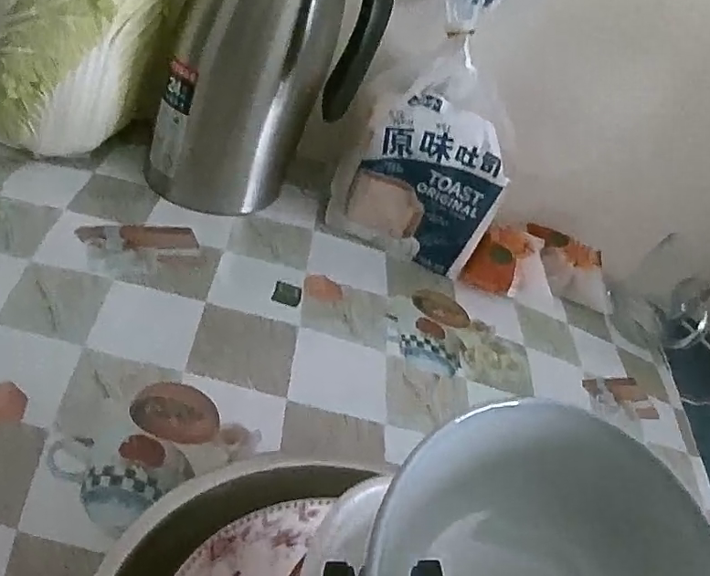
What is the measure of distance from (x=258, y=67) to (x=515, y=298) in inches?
12.60

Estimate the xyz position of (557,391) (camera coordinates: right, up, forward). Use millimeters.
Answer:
(176, -84, 460)

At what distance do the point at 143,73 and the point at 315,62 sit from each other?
0.460 ft

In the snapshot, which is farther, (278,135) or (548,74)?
(548,74)

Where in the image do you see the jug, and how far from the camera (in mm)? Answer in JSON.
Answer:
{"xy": [251, 72], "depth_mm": 397}

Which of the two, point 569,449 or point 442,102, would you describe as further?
point 442,102

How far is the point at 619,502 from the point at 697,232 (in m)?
0.58

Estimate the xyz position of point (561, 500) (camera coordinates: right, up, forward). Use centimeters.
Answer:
(6.1, -6.0, 14.7)

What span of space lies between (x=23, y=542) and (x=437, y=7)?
51.1 cm

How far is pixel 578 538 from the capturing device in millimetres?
146

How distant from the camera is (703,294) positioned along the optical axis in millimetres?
531

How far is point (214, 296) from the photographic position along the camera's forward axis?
389 millimetres

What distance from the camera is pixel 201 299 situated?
15.02 inches

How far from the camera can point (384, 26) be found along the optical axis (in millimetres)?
352

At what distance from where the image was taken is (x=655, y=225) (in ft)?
1.96

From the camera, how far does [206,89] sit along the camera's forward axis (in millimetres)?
400

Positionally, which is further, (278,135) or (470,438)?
(278,135)

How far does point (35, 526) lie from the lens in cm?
23.2
